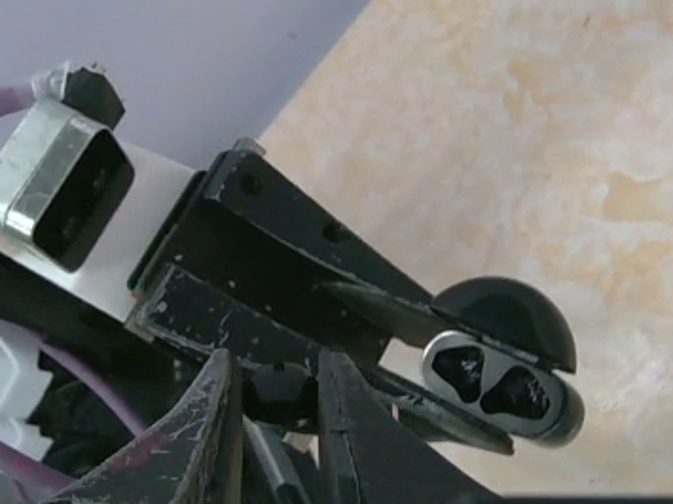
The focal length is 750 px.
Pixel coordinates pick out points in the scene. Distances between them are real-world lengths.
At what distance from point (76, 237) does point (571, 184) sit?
296mm

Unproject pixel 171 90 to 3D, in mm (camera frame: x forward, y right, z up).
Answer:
(690, -154, 151)

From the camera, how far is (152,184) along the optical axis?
0.25 meters

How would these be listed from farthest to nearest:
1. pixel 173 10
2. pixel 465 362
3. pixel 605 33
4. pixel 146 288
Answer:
1. pixel 173 10
2. pixel 605 33
3. pixel 146 288
4. pixel 465 362

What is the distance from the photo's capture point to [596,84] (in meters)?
0.45

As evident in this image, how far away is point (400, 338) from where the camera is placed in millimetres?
271

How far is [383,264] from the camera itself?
0.24 m

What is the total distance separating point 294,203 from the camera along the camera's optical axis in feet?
0.81

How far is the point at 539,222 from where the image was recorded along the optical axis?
1.425ft

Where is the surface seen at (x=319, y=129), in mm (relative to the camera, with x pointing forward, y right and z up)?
(614, -14, 100)

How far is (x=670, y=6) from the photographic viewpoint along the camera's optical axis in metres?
0.44

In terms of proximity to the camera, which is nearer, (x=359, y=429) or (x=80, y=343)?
(x=359, y=429)

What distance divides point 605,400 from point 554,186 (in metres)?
0.13

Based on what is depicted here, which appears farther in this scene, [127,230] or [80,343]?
[80,343]

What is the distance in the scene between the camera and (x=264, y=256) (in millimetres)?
258

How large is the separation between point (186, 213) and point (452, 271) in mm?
250

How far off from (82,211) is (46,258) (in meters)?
0.02

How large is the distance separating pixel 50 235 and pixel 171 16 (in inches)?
18.99

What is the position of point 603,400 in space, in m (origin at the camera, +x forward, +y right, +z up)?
(0.367, 0.131, -0.073)

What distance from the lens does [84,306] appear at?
0.32 m

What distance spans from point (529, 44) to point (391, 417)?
0.44m

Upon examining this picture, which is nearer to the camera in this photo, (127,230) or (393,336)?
(127,230)

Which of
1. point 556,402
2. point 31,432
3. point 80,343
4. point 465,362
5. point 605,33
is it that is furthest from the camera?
point 605,33
